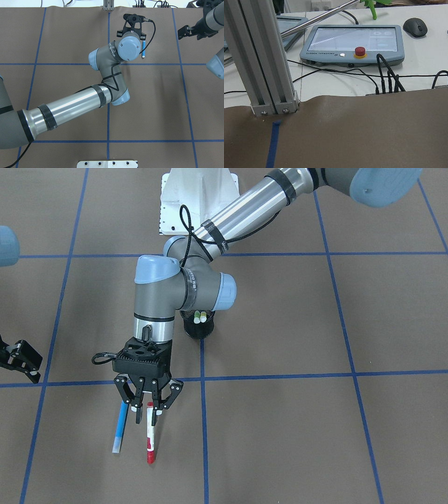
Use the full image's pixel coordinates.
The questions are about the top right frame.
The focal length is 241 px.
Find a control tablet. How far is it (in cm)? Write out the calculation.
Location: (353, 44)
Edge pixels: (303, 46), (403, 45)
Span in pixels = √((403 − 303)² + (46 − 45)²) = 100 px
Actual span ≈ 29.8 cm
Distance from the camera = focal length × actual span ÷ span in pixels = 241 × 29.8 ÷ 100 = 71.8 cm
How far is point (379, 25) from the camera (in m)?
0.82
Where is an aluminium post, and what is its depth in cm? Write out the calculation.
Location: (258, 44)
Edge pixels: (229, 50), (281, 36)
Span in pixels = √((281 − 229)² + (50 − 36)²) = 54 px
Actual span ≈ 6.6 cm
Distance from the camera = focal length × actual span ÷ span in pixels = 241 × 6.6 ÷ 54 = 29.5 cm
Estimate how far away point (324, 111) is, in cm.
39.9
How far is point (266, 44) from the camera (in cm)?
31.3
